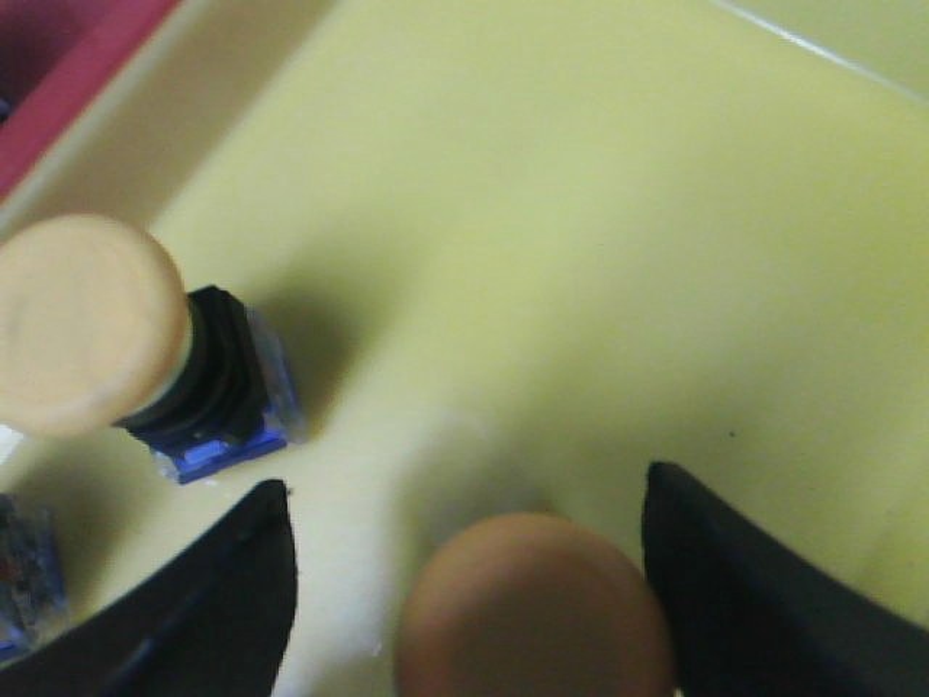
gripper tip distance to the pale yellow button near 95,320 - 7.1 centimeters
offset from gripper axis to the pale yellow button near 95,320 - left 6.2 centimeters, up 3.2 centimeters
